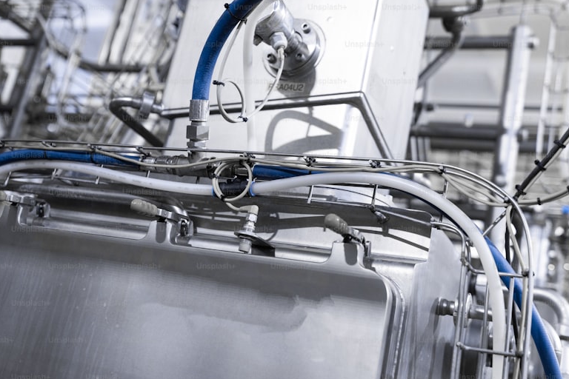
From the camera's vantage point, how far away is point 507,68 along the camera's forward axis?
8.71 feet

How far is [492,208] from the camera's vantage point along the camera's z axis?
7.84 feet

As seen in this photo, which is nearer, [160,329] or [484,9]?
[160,329]

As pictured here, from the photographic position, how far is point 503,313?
0.94 meters

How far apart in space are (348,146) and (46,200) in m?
0.69

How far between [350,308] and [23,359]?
643mm

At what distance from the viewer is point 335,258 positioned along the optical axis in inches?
38.4

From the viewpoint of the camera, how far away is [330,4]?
1.35 meters

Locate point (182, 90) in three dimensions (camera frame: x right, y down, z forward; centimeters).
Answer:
(-25, -24, 145)

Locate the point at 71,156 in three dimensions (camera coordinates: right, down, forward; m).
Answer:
(-0.46, -0.07, 1.29)

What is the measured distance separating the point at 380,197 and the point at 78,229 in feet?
2.10

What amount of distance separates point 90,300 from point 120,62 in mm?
3071

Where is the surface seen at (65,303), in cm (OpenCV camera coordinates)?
(-42, 22, 114)

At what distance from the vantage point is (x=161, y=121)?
2.47 metres

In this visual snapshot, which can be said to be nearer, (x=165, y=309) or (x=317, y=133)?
(x=165, y=309)

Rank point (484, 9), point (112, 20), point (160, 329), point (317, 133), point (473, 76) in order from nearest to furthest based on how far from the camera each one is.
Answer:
point (160, 329), point (317, 133), point (484, 9), point (112, 20), point (473, 76)

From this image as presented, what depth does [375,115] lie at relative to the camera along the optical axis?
1318 millimetres

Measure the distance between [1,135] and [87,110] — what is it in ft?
1.67

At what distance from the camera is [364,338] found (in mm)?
918

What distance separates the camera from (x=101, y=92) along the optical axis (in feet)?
11.8

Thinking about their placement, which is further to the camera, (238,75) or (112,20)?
(112,20)

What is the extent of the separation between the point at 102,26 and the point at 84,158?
6.70 meters

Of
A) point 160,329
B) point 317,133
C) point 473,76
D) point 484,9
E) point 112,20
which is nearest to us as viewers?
point 160,329
